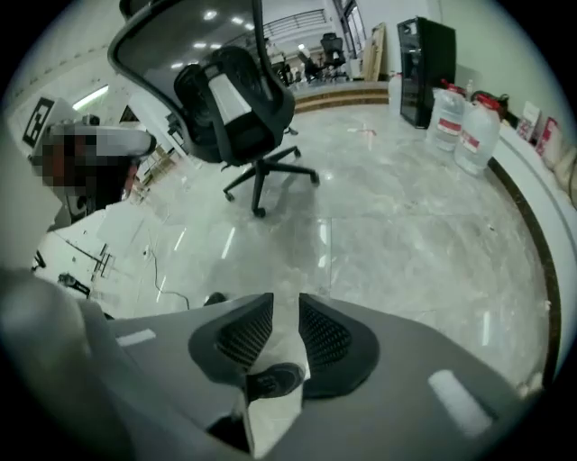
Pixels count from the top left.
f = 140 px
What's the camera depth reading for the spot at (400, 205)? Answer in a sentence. Along the camera's viewing axis, the spot at (400, 205) is 53.5 centimeters out.
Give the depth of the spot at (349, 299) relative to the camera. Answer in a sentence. From where the picture was taken, the spot at (349, 299) is about 42.5 centimeters away.
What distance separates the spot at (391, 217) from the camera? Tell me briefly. The depth of the spot at (391, 217) is 52.5 centimeters.
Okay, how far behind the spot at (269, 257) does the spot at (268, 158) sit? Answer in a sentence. The depth gap between the spot at (269, 257) and the farther spot at (268, 158) is 19.7 centimeters.
